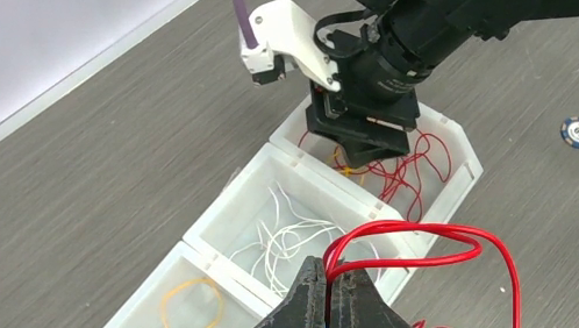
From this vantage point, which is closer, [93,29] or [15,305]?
[15,305]

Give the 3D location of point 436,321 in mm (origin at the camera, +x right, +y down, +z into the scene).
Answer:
(144, 154, 467)

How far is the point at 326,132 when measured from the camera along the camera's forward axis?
0.402 m

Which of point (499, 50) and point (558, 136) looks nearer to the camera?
point (558, 136)

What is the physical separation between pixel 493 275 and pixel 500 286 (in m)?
0.013

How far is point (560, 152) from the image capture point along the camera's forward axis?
0.534m

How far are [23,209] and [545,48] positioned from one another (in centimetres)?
63.1

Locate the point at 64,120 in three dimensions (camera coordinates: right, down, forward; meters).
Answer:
(-0.257, -0.049, 0.617)

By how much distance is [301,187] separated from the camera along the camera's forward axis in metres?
0.488

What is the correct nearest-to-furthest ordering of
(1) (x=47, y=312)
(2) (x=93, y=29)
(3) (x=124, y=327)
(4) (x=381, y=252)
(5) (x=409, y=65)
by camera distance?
(5) (x=409, y=65) < (3) (x=124, y=327) < (4) (x=381, y=252) < (1) (x=47, y=312) < (2) (x=93, y=29)

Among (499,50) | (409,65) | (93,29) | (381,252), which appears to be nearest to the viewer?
(409,65)

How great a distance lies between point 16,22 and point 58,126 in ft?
0.375

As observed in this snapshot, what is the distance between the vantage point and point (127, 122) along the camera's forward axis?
60.7 cm

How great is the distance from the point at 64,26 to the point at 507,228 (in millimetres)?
544

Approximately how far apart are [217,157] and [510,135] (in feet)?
1.087

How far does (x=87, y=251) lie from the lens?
0.539 m

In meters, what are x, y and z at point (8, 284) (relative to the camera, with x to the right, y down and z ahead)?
(-0.282, 0.123, 0.532)

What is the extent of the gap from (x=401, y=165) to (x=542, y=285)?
0.189 metres

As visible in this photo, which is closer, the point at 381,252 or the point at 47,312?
the point at 381,252

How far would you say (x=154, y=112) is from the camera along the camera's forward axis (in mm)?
610

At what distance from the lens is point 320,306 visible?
0.332ft

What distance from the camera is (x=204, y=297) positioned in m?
0.500

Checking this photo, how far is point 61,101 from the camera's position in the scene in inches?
24.80
